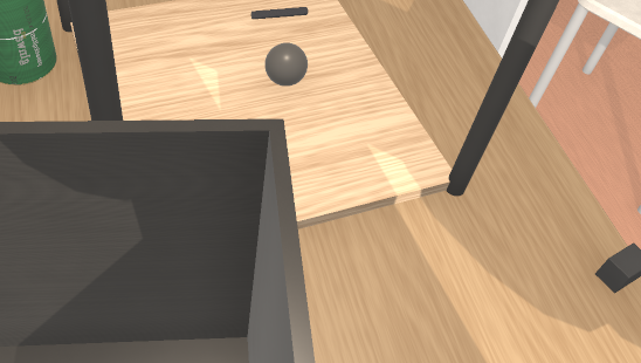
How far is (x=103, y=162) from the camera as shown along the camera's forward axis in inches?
11.73

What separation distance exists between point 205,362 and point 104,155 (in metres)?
0.21

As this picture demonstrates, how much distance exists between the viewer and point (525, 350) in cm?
49.4

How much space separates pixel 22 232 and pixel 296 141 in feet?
0.93

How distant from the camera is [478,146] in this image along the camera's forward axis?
524 mm

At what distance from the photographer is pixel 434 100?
64.4cm

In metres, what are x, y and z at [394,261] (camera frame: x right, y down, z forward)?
(0.057, 0.062, 0.525)

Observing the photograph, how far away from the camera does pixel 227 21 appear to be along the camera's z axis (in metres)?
0.66

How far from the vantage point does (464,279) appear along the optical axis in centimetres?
52.4

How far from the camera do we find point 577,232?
0.57 metres

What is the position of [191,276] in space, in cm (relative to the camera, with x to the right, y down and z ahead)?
(-7.8, 5.7, 39.0)

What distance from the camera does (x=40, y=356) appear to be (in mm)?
434

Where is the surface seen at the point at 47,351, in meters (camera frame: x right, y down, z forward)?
(-0.187, 0.117, 0.437)

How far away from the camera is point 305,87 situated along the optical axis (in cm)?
61.6
